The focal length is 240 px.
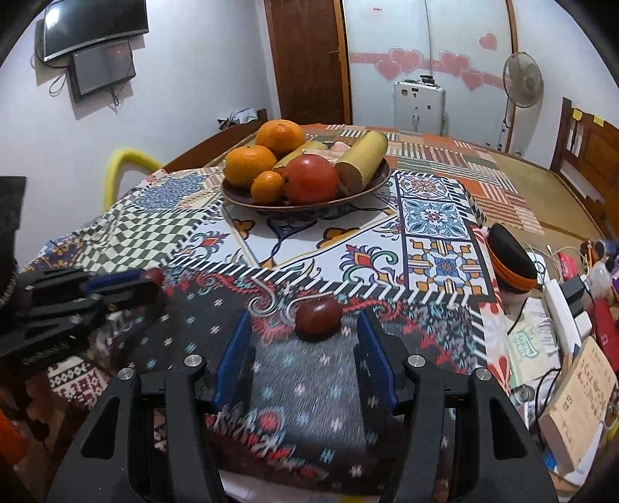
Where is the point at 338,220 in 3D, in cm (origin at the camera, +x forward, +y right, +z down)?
(22.0, 3.4, -3.4)

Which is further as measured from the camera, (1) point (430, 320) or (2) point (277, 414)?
(1) point (430, 320)

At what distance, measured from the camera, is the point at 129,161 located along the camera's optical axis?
1.048 meters

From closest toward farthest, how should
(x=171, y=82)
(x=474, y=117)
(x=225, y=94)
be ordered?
(x=171, y=82) → (x=474, y=117) → (x=225, y=94)

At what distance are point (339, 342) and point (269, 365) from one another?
42 millimetres

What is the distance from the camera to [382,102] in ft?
5.376

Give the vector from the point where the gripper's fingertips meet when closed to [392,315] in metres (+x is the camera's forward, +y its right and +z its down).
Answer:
(0.011, 0.056, 0.000)

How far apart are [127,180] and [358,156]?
4.666 ft

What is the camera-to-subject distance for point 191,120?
1437 mm

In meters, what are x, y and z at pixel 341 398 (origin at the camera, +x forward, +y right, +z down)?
(0.106, 0.020, 0.072)

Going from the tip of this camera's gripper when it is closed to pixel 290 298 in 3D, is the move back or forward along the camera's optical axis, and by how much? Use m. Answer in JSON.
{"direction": "forward", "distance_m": 0.028}

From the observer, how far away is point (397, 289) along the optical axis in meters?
0.155

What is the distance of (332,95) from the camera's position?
2189mm

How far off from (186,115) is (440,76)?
2.006 meters

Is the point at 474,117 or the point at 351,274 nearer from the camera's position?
the point at 351,274

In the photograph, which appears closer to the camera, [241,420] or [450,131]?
[241,420]

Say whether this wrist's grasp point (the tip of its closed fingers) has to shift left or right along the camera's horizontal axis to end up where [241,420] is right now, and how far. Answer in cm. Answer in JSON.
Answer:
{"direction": "left", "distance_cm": 3.2}

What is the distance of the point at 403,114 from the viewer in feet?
4.483

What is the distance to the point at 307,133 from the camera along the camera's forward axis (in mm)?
1110

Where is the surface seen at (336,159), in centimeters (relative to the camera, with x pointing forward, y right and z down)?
(23.8, 3.6, -10.4)

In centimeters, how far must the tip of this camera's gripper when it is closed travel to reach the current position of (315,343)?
1.5

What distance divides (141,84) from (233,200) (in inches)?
60.47

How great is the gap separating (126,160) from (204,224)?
4.303 feet

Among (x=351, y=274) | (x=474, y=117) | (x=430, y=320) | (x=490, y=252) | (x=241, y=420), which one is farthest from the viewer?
(x=474, y=117)

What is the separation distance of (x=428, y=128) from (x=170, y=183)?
166.9cm

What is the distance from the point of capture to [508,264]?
0.266 meters

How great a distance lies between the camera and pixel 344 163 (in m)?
0.199
